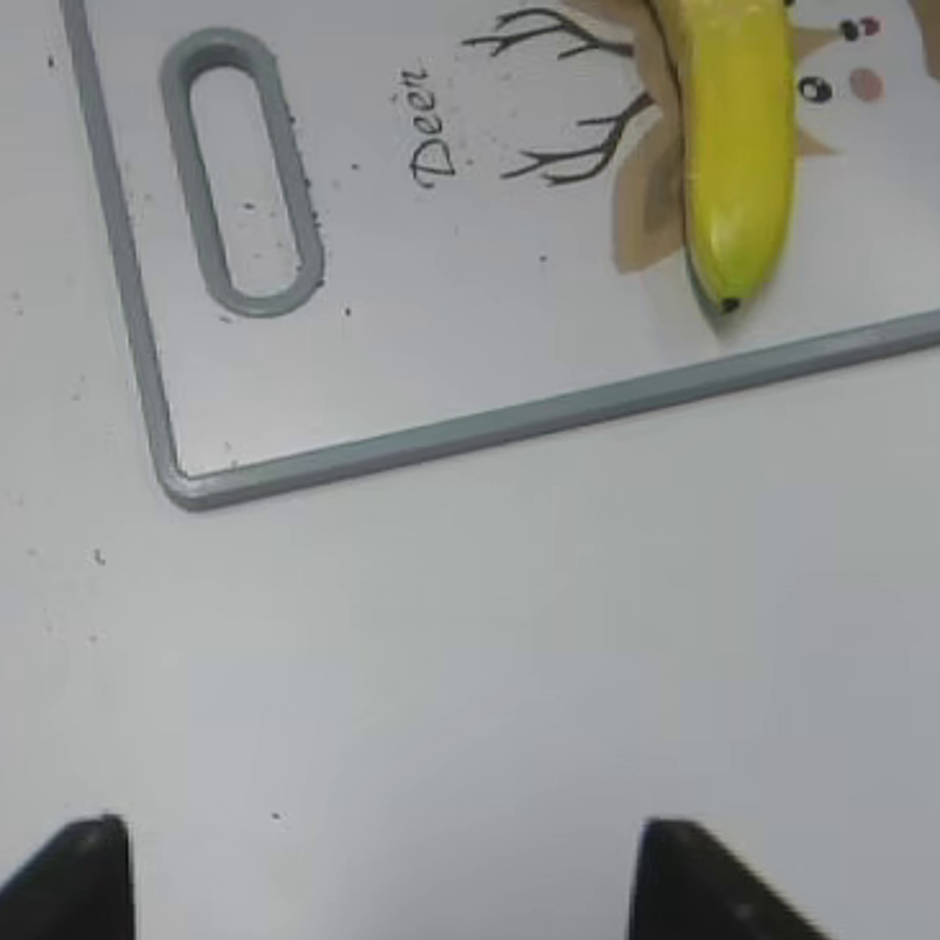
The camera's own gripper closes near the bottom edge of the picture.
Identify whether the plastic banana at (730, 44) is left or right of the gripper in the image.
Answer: Pretty sure it's right.
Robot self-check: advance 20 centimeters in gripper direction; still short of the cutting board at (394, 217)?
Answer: yes
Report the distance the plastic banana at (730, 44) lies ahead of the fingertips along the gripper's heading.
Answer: 31.1 centimeters along the approach axis.
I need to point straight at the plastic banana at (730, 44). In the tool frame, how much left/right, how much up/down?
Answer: You'd move 10.7 centimeters to the right and 9.0 centimeters up.
